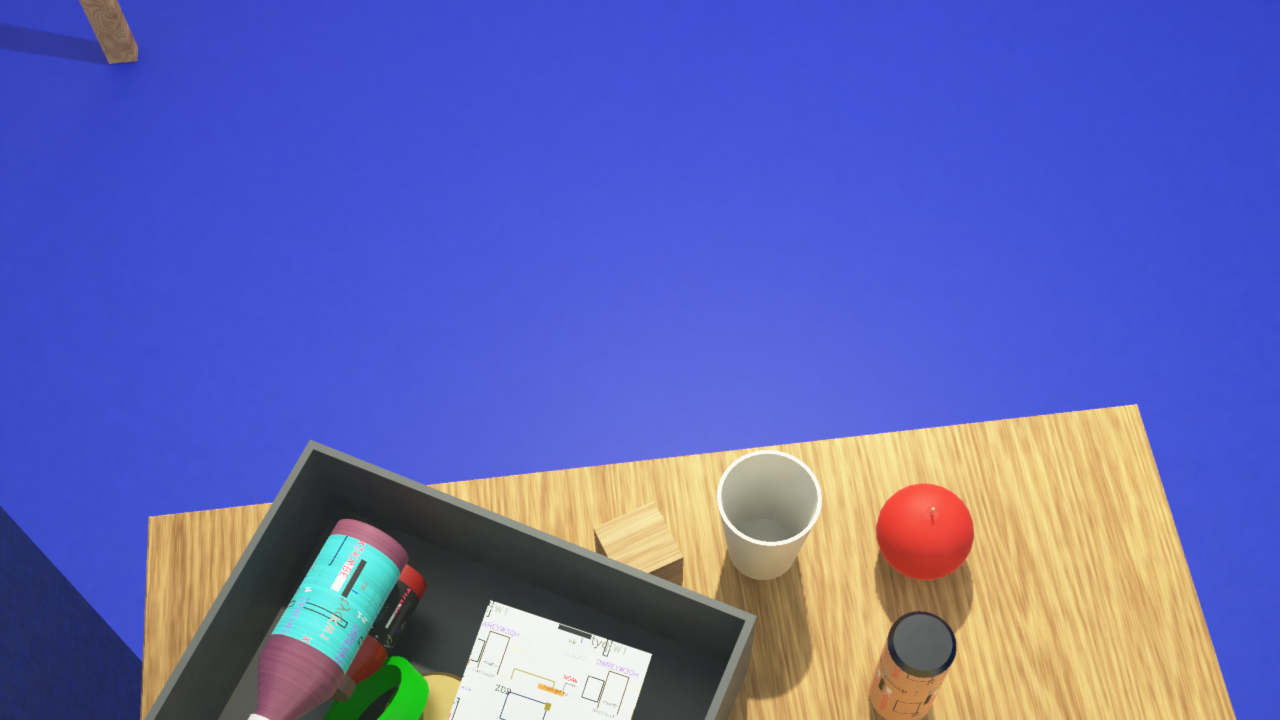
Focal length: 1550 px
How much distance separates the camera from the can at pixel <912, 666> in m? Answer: 1.18 m or so.
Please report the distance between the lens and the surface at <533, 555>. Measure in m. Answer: The camera is 1.29 m from the surface at <533, 555>.
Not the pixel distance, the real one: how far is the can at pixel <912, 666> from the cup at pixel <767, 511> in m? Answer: Looks like 0.24 m.
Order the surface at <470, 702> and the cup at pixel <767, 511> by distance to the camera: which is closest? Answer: The surface at <470, 702> is nearer.
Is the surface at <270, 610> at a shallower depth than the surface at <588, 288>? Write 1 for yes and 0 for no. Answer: 1
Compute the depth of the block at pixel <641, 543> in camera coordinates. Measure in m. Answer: Depth: 1.31 m.
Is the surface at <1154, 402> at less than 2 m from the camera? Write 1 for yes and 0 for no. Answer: 0
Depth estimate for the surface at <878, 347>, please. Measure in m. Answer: About 2.44 m from the camera.
